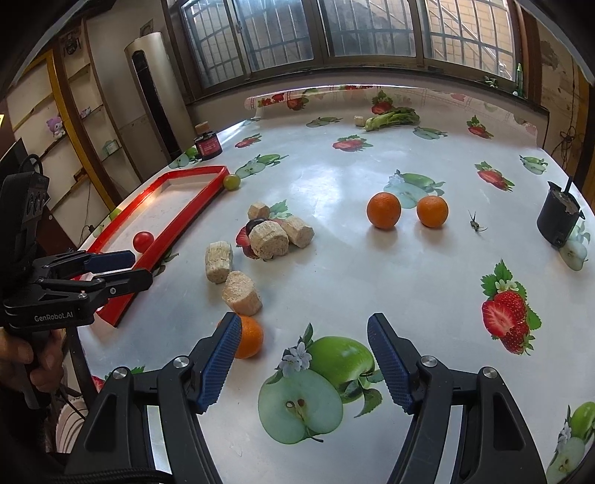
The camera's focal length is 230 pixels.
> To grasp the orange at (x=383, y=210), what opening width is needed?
approx. 1.3 inches
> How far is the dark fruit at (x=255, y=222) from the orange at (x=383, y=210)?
approx. 5.1 inches
